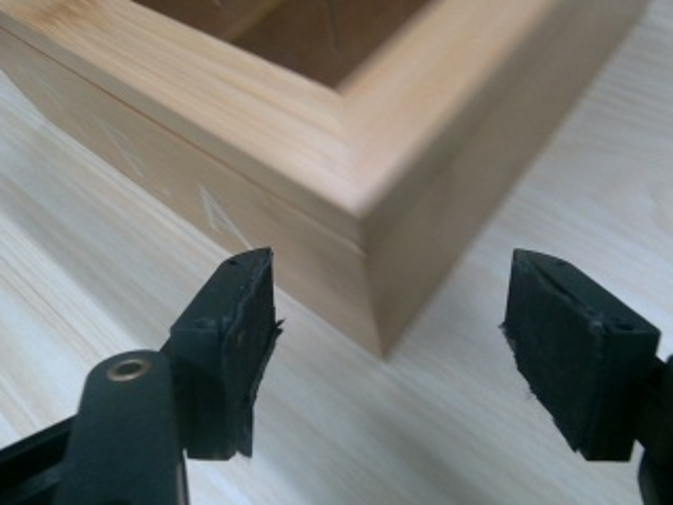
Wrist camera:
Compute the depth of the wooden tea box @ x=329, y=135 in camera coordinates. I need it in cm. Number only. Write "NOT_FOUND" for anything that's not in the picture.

9.6

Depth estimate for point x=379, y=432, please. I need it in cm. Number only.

14.6

